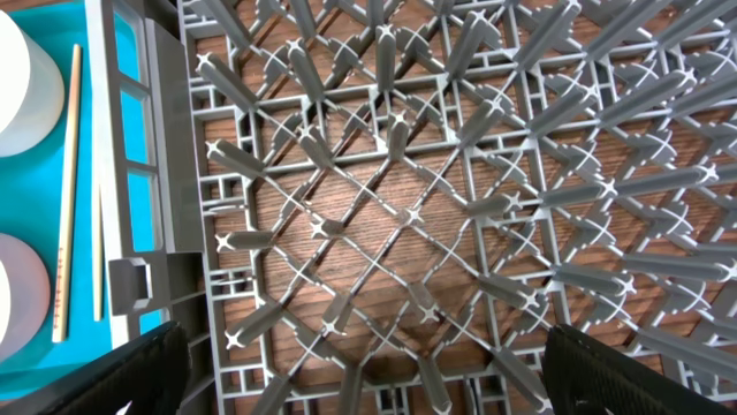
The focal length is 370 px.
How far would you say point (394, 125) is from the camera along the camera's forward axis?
20.4 centimetres

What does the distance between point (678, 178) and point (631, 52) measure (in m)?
0.129

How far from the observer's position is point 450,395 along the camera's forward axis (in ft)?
0.905

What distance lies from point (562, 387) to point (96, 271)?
1.082ft

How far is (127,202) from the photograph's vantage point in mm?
204

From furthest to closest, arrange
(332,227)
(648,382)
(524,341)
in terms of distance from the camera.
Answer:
(524,341) → (332,227) → (648,382)

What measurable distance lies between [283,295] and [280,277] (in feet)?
0.054

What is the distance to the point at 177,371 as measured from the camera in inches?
3.54

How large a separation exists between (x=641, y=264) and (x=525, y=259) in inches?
2.89

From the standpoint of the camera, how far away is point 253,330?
214 millimetres

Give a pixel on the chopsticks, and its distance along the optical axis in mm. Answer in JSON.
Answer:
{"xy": [68, 196], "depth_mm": 296}

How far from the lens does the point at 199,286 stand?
279 millimetres

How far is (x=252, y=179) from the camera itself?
0.280m

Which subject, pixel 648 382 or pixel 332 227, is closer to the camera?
pixel 648 382

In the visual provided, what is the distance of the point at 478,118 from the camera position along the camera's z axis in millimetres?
222

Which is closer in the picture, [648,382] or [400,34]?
[648,382]

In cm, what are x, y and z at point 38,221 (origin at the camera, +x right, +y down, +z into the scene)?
(-26.5, 1.3, 30.1)

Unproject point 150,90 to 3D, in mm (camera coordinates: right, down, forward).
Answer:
(-142, -76, 245)
